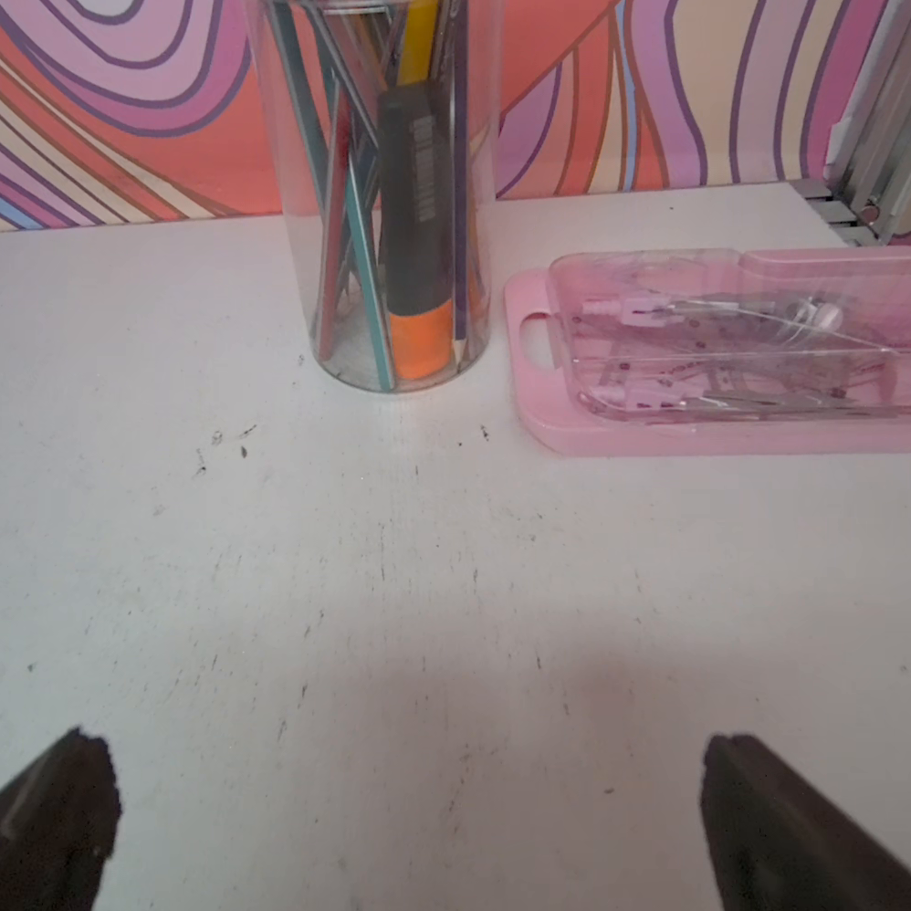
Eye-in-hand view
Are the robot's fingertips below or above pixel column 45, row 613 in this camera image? below
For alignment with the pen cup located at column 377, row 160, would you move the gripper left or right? left
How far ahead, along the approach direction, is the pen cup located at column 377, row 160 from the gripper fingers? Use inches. 6.8 in
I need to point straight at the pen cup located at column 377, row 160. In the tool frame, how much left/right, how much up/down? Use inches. left: 0.7 in, then up: 2.7 in
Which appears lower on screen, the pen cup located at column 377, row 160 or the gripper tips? the gripper tips
